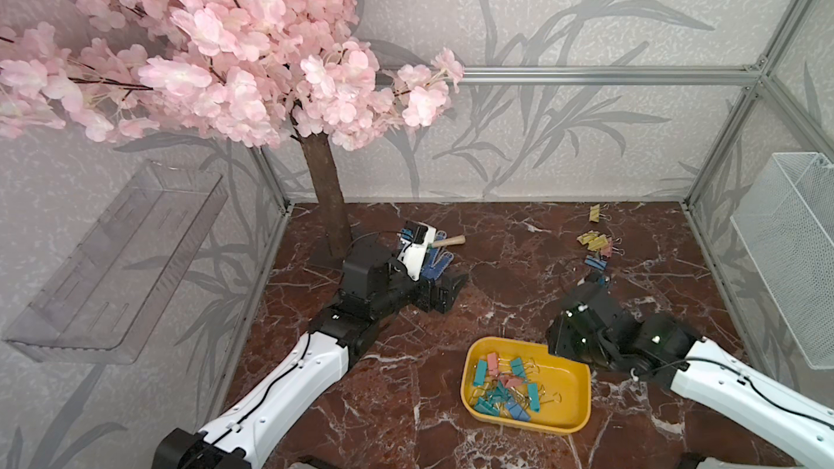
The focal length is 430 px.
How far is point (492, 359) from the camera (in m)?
0.908
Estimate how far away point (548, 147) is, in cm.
115.0
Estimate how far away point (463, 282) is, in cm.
75.8
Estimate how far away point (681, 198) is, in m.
1.272
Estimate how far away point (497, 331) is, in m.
0.979
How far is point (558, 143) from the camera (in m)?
1.139
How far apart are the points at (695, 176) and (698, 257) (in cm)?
24.5
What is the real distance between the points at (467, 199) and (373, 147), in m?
0.300
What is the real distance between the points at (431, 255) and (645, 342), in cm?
65.8
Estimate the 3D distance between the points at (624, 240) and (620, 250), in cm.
4.6
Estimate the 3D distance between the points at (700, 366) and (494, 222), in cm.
75.0
